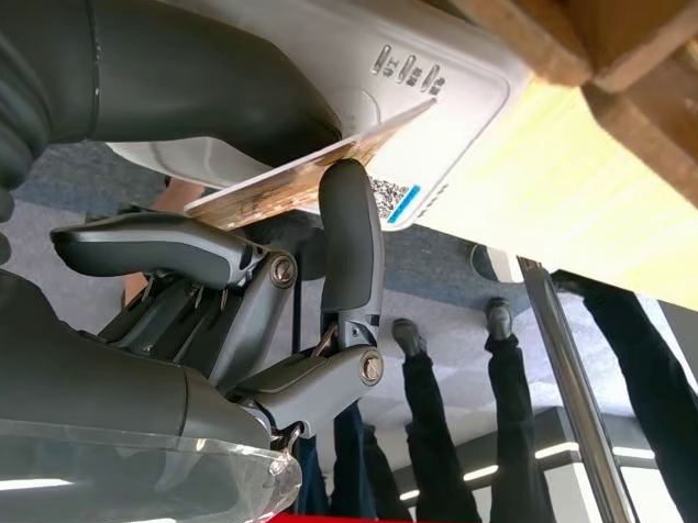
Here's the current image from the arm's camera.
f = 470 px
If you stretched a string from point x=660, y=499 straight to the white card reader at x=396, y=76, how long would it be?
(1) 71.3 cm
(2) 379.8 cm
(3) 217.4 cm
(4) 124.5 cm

(2)

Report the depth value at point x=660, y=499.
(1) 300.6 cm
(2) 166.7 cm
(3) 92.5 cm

(1)

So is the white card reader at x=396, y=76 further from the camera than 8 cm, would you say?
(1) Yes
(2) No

(1)

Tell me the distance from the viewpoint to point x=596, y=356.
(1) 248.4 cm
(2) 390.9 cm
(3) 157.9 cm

(1)

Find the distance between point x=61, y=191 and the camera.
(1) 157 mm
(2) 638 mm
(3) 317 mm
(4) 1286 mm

(4)

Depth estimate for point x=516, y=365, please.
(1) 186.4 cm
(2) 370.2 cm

(1)

